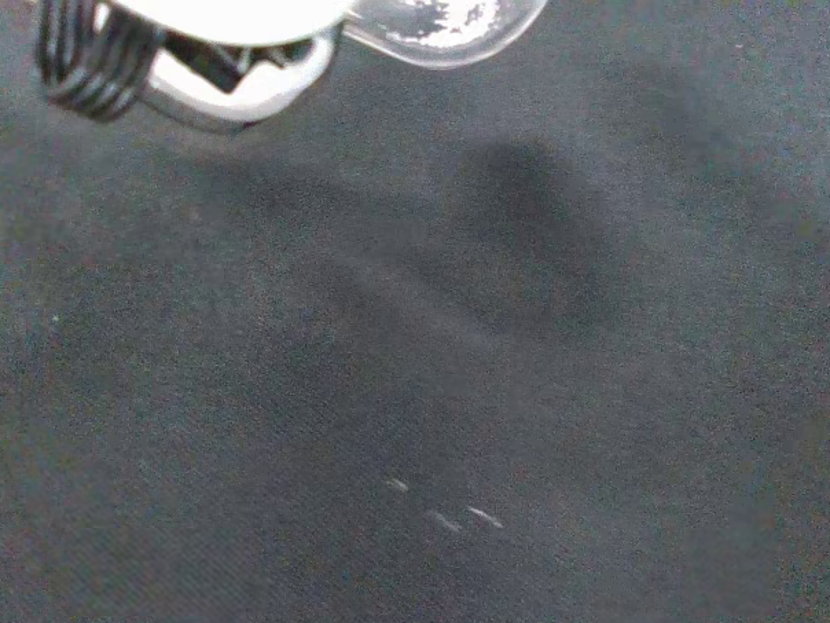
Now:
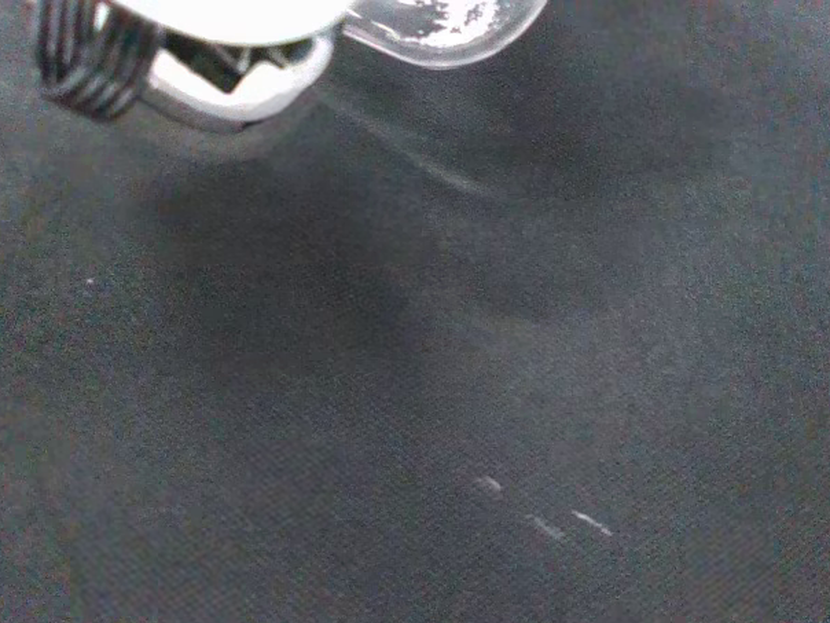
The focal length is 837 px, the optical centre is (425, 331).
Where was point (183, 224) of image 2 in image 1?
[141, 268]
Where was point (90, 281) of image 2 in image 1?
[60, 318]
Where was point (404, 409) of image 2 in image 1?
[328, 423]
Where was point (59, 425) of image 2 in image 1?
[33, 441]
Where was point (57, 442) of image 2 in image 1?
[30, 455]
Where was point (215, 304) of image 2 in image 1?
[167, 336]
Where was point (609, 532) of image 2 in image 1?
[500, 525]
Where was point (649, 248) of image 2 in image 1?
[546, 281]
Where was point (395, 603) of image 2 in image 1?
[315, 586]
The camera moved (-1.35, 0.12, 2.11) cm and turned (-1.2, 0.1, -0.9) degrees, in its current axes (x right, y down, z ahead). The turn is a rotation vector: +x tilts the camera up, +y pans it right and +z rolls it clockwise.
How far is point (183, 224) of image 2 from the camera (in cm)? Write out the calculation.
In image 1: (141, 268)
Lens distortion: small
Corrected for the turn = (141, 268) rotated by (1.2, -0.1, 0.9) degrees = (140, 246)
Shift in x = 140 − 183 = -43 px
Pixels from centre = 140 − 425 = -285 px
Depth = (focal length × move right − pixels from centre × move ahead) / shift = (837 × (-1.35) − (-285) × 2.11) / (-43) = (-1129.95 − (-601.35)) / (-43) = -528.6 / (-43) = 12.3 cm
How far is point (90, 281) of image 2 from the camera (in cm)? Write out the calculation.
In image 1: (60, 318)
Lens distortion: small
Corrected for the turn = (60, 318) rotated by (1.2, -0.1, 0.9) degrees = (58, 295)
Shift in x = 58 − 90 = -32 px
Pixels from centre = 58 − 425 = -367 px
Depth = (focal length × move right − pixels from centre × move ahead) / shift = (837 × (-1.35) − (-367) × 2.11) / (-32) = (-1129.95 − (-774.37)) / (-32) = -355.58 / (-32) = 11.1 cm
